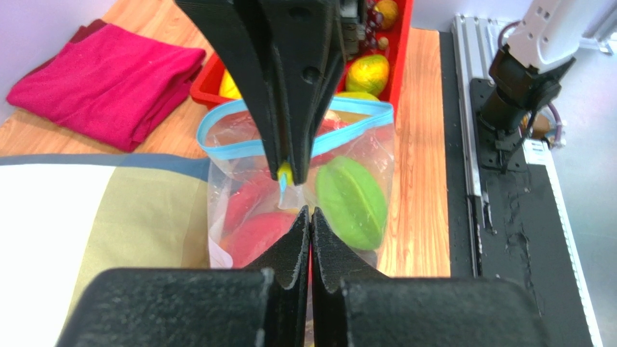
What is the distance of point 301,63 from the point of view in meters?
0.127

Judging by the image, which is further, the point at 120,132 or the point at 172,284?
the point at 120,132

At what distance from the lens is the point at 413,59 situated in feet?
2.010

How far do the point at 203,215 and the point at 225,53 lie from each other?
0.807ft

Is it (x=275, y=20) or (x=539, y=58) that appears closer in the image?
(x=275, y=20)

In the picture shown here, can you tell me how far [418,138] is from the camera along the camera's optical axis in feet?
1.670

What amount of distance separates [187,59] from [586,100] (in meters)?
0.713

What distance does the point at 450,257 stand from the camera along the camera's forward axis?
0.416 metres

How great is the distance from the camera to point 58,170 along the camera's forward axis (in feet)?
0.992

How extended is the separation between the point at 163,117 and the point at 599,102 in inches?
30.14

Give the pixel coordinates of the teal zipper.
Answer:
(357, 128)

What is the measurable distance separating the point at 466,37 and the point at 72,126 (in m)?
0.746

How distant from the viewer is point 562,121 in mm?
523

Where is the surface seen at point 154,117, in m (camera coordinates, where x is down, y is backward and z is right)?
(-0.093, -0.492, -0.250)

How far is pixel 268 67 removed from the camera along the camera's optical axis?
135mm

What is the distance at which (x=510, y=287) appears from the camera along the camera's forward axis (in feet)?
0.109

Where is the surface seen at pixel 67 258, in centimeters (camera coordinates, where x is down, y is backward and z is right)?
(6.7, -25.2, -20.0)

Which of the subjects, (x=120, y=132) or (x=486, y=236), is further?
(x=120, y=132)
